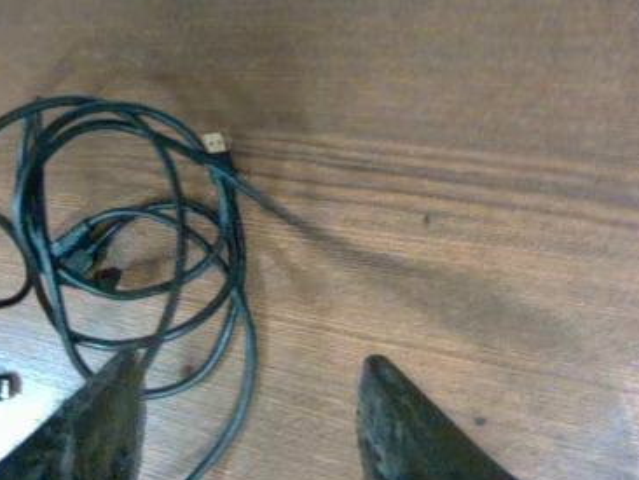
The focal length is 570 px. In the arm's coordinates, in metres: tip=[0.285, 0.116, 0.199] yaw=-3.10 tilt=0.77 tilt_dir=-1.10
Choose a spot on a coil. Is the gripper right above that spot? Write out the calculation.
Coil: at (95, 234)
Where the gripper would land: (413, 344)
Error right in the image ≈ -0.199 m
Error up in the image ≈ 0.064 m
Image right, in the arm's axes = (cos(yaw), sin(yaw)) = (cos(-3.10), sin(-3.10)) = (-0.999, -0.042)
Image up, in the arm's axes = (-sin(yaw), cos(yaw)) = (0.042, -0.999)
Move = error right × image right + error up × image up = -0.199 × (-0.999, -0.042) + 0.064 × (0.042, -0.999) = (0.201, -0.056) m
New position = tip + move = (0.285, 0.116) + (0.201, -0.056) = (0.486, 0.060) m
Distance to move = √(0.201² + (-0.056)²) = 0.209 m
Lined up (within 0.02 m)? 0.209 ≥ 0.02, so no
